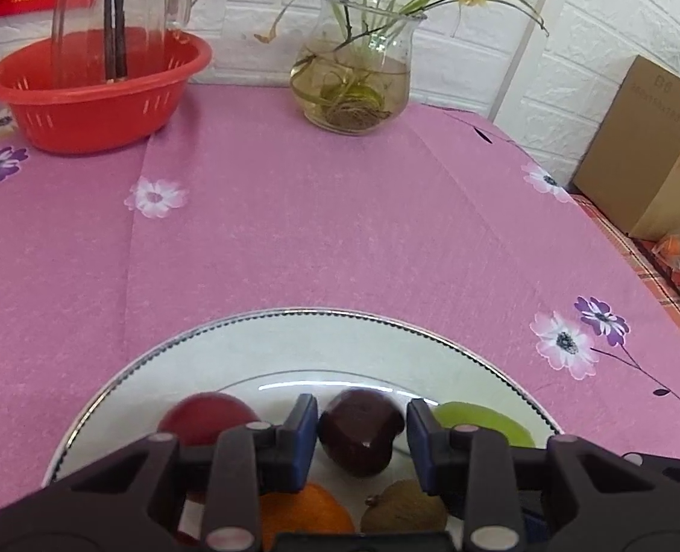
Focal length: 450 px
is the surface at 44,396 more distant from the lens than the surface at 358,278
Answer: No.
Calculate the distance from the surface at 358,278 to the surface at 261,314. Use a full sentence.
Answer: In the real scene, the surface at 358,278 and the surface at 261,314 are separated by 8.9 cm, point to point.
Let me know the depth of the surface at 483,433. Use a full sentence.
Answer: The surface at 483,433 is at a depth of 9.5 cm.
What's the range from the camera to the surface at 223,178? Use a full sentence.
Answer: Seen from the camera, the surface at 223,178 lies at a depth of 29.4 cm.
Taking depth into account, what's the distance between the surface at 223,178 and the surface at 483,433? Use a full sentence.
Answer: The estimated distance from the surface at 483,433 to the surface at 223,178 is 25.0 cm.
